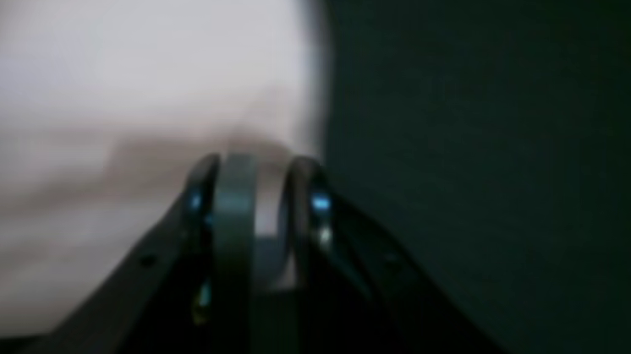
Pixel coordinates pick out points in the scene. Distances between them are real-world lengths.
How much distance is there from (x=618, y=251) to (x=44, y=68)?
0.592 ft

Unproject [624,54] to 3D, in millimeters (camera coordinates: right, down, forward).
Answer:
(91, -36, 152)

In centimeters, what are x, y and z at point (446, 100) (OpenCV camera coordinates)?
(3.8, -2.2, 14.4)

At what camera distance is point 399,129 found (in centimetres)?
14.2

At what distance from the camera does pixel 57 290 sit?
12.5 cm

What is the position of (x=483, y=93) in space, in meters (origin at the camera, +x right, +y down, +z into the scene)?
(0.049, -0.024, 0.146)

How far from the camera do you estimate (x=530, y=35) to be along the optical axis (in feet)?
0.48

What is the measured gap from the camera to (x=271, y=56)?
0.439 ft

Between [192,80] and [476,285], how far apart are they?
106 mm

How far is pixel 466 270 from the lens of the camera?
5.79 inches

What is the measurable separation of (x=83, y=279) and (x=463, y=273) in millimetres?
115

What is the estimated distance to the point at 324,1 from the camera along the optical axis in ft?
0.45

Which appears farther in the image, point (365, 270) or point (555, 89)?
point (555, 89)

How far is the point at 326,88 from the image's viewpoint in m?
0.14

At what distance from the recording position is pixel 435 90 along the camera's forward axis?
14.3 cm

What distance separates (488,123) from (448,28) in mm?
30

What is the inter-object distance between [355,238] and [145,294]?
3.9 centimetres

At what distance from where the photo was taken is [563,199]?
0.496 feet

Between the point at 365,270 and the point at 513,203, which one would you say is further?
the point at 513,203

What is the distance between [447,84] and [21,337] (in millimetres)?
146
